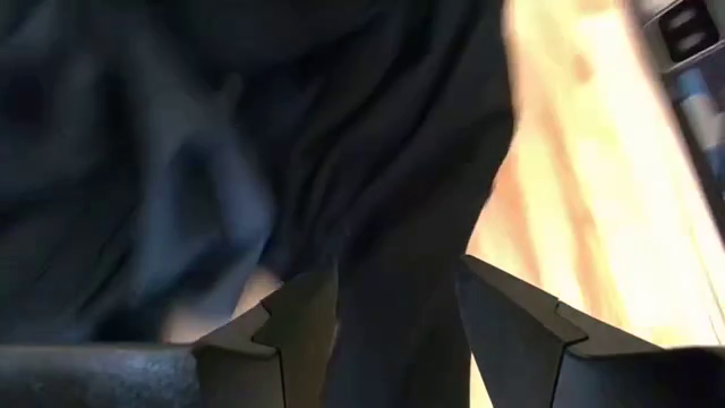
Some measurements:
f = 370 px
Depth estimate for the dark garment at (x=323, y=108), please.
221 mm.
I need to point straight at the dark garment. How much left/right, how much up/down?
Left by 36 mm, then up by 36 mm.
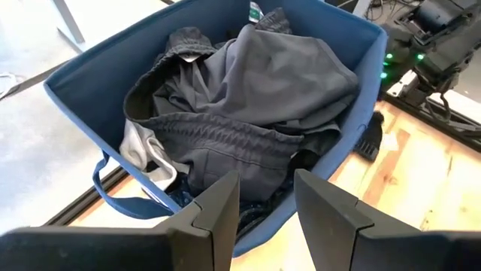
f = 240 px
Depth estimate for the white garment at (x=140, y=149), please.
304 mm.
I need to point straight at the bin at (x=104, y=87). How much left/right, how much up/down?
Left by 194 mm, then up by 8 mm.
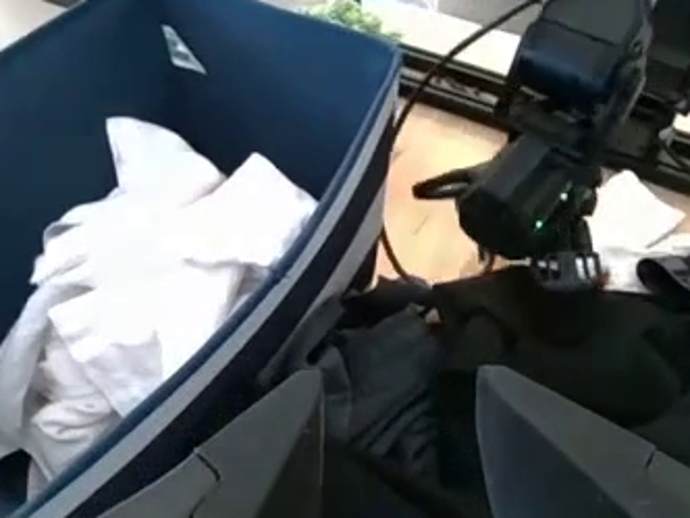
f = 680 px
Depth estimate for the white garment at (x=167, y=248), please.
480 mm.
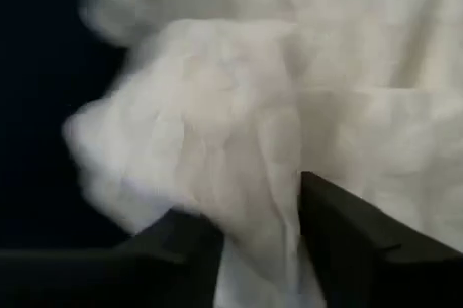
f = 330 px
Depth estimate for the white garment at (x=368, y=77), please.
132 mm.
